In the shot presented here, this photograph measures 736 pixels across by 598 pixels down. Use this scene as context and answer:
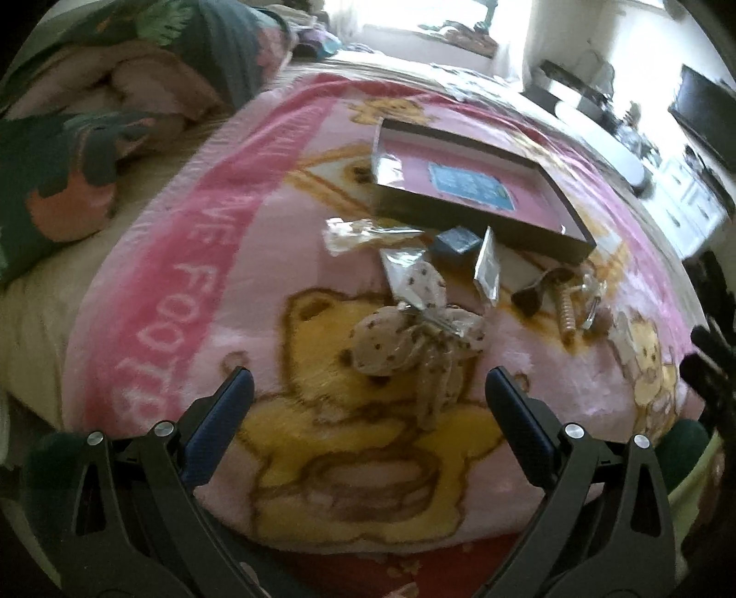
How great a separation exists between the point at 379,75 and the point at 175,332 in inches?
42.00

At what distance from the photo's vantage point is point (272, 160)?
0.345 metres

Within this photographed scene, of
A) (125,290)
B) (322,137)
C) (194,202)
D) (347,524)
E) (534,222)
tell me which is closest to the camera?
(347,524)

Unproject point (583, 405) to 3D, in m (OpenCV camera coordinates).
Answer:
(0.193, 0.100, 0.184)

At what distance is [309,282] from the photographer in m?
0.225

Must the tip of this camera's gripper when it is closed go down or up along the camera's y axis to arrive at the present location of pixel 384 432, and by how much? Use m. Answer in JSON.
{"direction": "down", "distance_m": 0.053}

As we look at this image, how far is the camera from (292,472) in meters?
0.147

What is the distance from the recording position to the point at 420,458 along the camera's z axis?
0.159 metres

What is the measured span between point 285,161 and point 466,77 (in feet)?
4.765

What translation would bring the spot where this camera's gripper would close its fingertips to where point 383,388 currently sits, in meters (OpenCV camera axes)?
(0.011, 0.027, 0.047)

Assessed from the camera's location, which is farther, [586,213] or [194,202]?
[586,213]

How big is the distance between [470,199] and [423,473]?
12.45 inches

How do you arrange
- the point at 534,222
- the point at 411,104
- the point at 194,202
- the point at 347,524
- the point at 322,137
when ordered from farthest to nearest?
the point at 411,104 > the point at 322,137 > the point at 534,222 > the point at 194,202 > the point at 347,524

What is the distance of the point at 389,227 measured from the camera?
0.253 meters

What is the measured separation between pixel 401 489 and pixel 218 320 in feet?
0.586

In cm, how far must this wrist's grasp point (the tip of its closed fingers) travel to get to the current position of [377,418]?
5.7

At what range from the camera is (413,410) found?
172 mm

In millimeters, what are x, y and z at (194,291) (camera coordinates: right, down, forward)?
(-145, -1, 207)

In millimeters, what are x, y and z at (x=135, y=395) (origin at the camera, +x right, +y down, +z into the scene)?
(-164, 72, 141)

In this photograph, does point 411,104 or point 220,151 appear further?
point 411,104

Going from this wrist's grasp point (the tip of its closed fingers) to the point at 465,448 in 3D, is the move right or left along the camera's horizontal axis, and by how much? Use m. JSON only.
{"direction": "right", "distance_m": 0.067}

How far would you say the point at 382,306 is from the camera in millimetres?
216

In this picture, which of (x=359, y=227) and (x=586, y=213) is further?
(x=586, y=213)

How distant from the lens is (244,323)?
197 millimetres

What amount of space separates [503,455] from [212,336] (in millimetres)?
232

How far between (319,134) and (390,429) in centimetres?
43.1

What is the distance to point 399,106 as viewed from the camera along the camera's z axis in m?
0.543
